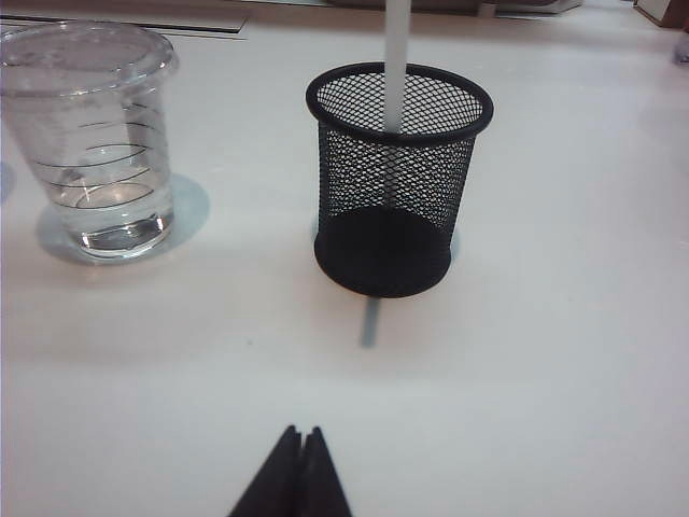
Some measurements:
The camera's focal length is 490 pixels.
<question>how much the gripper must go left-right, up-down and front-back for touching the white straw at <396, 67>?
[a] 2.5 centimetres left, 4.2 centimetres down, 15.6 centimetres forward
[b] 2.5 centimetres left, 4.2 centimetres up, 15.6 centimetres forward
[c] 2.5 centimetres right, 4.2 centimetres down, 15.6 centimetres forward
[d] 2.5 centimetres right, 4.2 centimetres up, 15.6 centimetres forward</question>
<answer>d</answer>
